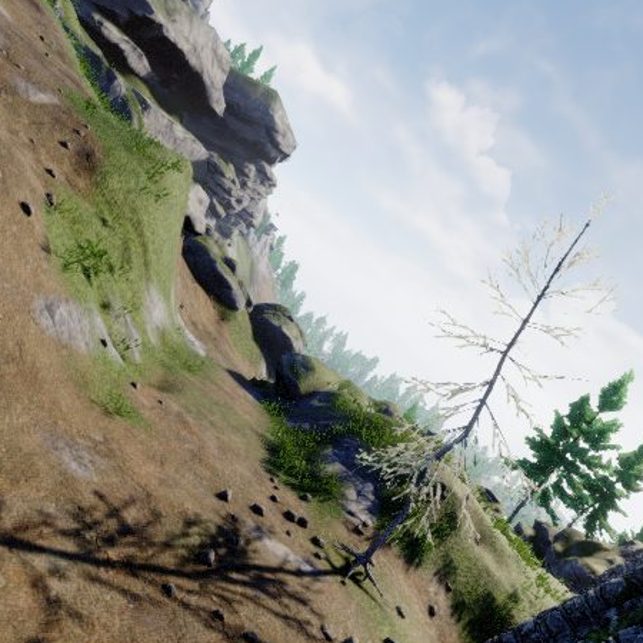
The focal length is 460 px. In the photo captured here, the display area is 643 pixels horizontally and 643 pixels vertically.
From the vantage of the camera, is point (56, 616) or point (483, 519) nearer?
point (56, 616)

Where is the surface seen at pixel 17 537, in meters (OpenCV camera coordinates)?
(-3.19, 2.31, 4.88)

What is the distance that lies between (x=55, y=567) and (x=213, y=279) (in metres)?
33.1

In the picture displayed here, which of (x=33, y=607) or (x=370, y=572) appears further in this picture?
(x=370, y=572)

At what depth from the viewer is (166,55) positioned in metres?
62.4

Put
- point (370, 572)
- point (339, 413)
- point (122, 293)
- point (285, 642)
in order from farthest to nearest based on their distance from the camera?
1. point (339, 413)
2. point (122, 293)
3. point (370, 572)
4. point (285, 642)

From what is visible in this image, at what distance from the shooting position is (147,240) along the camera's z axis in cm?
1787

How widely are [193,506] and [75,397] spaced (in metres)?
2.96

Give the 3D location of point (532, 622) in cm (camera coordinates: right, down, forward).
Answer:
(533, 762, 1061)

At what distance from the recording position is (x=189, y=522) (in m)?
7.33

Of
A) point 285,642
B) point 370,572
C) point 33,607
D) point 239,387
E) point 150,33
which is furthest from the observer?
point 150,33

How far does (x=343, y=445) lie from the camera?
1626 centimetres

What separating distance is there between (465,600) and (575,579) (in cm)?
1901

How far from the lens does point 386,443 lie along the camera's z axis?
1677 centimetres

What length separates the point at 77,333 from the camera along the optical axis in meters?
10.1

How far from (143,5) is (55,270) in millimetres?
57455

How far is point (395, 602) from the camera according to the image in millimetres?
9501

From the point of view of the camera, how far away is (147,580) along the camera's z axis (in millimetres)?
5471

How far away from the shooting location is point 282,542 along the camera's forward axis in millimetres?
8763

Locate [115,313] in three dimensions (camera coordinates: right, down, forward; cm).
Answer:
(-598, -15, 1386)

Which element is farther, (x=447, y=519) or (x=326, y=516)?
(x=447, y=519)

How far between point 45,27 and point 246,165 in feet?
198

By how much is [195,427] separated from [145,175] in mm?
11520
